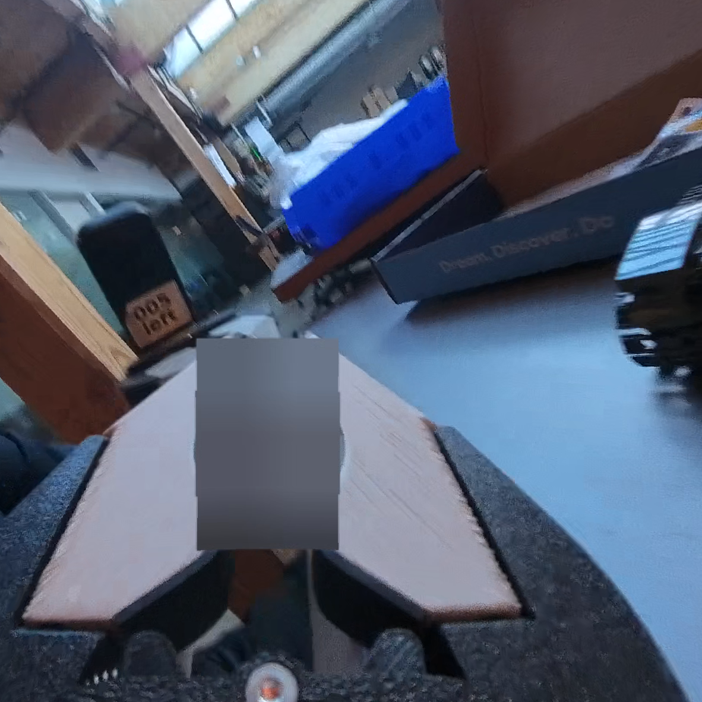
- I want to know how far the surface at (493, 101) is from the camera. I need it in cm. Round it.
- 65 cm
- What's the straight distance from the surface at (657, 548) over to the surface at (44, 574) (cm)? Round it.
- 21 cm
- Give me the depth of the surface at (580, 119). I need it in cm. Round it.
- 56 cm
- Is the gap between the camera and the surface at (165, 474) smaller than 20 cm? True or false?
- true
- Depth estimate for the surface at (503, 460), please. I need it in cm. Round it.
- 27 cm
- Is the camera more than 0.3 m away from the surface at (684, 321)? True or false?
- false
